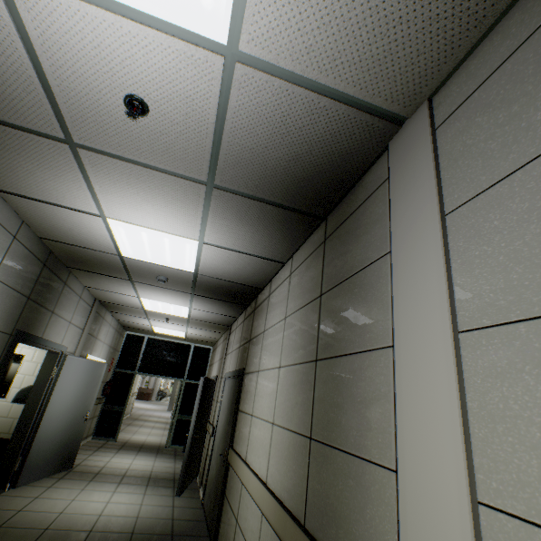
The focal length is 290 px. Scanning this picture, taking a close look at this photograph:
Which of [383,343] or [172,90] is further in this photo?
[172,90]

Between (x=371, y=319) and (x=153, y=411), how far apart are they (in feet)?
71.7

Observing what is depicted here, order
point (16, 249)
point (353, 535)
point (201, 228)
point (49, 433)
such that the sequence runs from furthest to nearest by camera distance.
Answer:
point (49, 433) > point (16, 249) > point (201, 228) > point (353, 535)

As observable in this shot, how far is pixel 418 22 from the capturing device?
1215 mm

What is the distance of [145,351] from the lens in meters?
9.81

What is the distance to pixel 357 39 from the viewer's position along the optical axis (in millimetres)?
1295

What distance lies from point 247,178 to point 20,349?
6262 millimetres

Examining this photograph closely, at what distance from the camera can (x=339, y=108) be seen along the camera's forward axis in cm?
159

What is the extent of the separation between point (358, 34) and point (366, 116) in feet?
1.32

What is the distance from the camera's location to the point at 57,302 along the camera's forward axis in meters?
4.56

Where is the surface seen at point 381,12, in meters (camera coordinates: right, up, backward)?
(0.44, 1.03, -1.20)

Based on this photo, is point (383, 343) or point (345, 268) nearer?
point (383, 343)

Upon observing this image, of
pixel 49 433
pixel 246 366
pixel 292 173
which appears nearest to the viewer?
pixel 292 173

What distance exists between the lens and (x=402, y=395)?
45.0 inches

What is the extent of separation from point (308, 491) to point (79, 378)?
5.53m

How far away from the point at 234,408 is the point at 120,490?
286 cm

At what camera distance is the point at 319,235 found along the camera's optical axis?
259 centimetres

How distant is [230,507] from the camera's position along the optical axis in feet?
10.6

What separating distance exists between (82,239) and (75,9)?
2747 mm

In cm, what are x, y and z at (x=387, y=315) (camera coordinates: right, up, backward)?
(56, -22, -141)

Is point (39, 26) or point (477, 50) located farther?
point (39, 26)

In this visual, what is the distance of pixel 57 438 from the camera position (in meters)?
5.10

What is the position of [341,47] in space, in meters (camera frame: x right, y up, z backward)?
(0.32, 0.99, -1.33)
